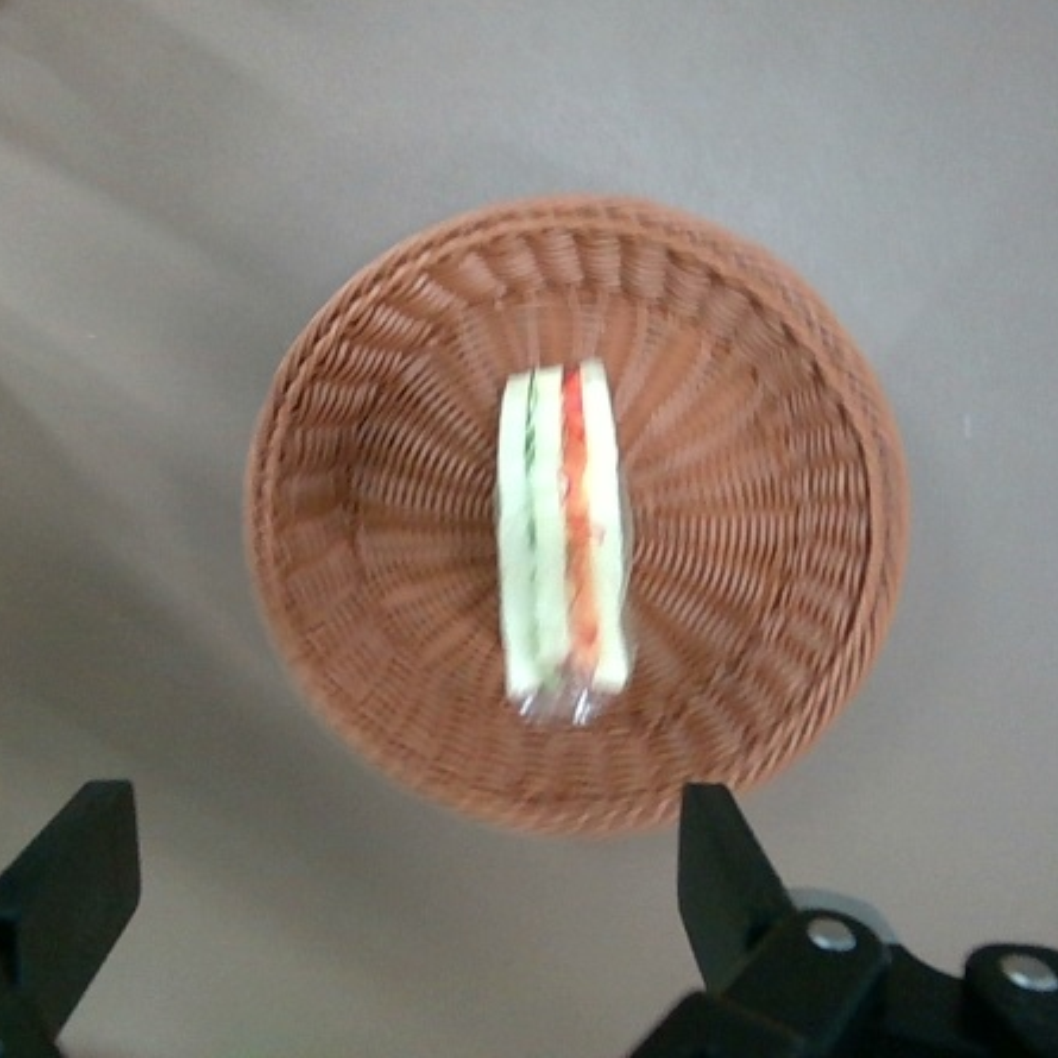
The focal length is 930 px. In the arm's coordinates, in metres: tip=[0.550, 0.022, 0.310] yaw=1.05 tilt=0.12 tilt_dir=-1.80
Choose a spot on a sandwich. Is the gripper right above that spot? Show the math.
Sandwich: pixel (564, 540)
Spot straight below the gripper: (516, 516)
Offset right in the image ≈ 0.020 m
Offset up in the image ≈ -0.007 m
Image right, in the arm's axes = (cos(yaw), sin(yaw)) = (cos(1.05), sin(1.05)) = (0.498, 0.867)
Image up, in the arm's axes = (-sin(yaw), cos(yaw)) = (-0.867, 0.498)
Move = offset right × image right + offset up × image up = 0.020 × (0.498, 0.867) + (-0.007) × (-0.867, 0.498) = (0.016, 0.014) m
Goal = tip + move = (0.550, 0.022) + (0.016, 0.014) = (0.566, 0.036) m
Distance to move = √(0.016² + 0.014²) = 0.021 m
Lined up (within 0.02 m)? 0.021 ≥ 0.02, so no
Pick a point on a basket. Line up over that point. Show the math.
Basket: pixel (761, 678)
Spot straight below the gripper: (516, 516)
Offset right in the image ≈ 0.113 m
Offset up in the image ≈ -0.090 m
Image right, in the arm's axes = (cos(yaw), sin(yaw)) = (cos(1.05), sin(1.05)) = (0.498, 0.867)
Image up, in the arm's axes = (-sin(yaw), cos(yaw)) = (-0.867, 0.498)
Move = offset right × image right + offset up × image up = 0.113 × (0.498, 0.867) + (-0.090) × (-0.867, 0.498) = (0.134, 0.053) m
Goal = tip + move = (0.550, 0.022) + (0.134, 0.053) = (0.684, 0.075) m
Distance to move = √(0.134² + 0.053²) = 0.144 m
Lined up before the move (within 0.02 m)? 0.144 ≥ 0.02, so no
